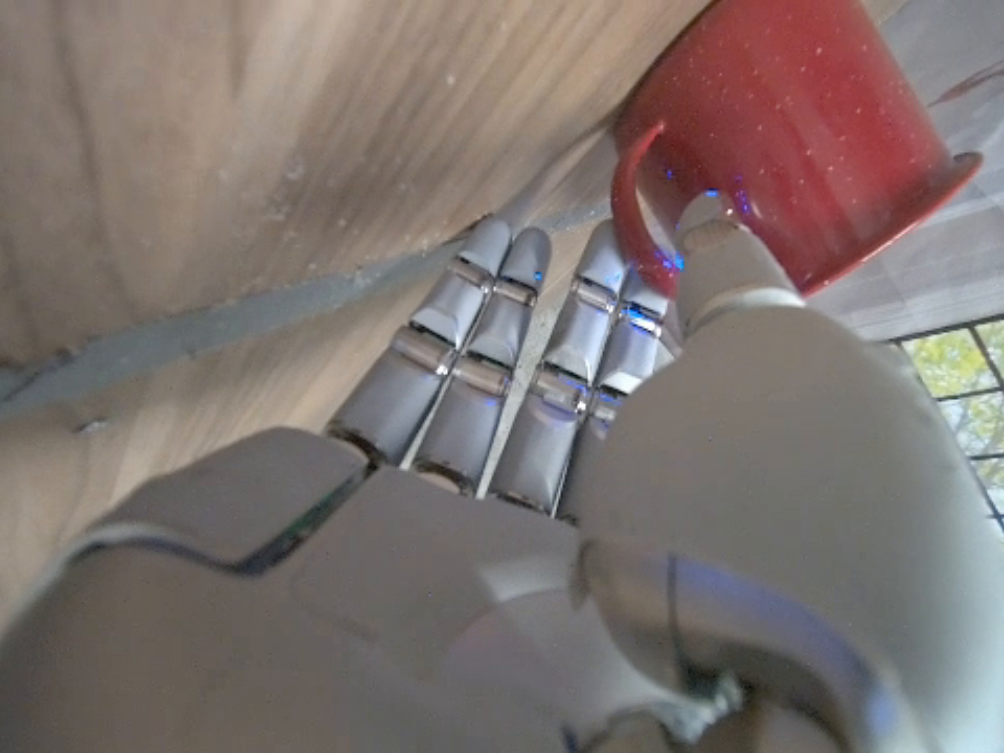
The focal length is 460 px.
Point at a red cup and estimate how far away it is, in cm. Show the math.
Position in the image: (797, 132)
Edge pixels: (677, 39), (847, 272)
Apparent span = √((847 − 677)² + (272 − 39)²) = 288 px
Actual span ≈ 7.3 cm
Depth = focal length × actual span ÷ apparent span = 460 × 7.3 ÷ 288 = 11.7 cm
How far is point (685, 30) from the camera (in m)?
0.13
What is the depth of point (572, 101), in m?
0.12
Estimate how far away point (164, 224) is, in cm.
6.8
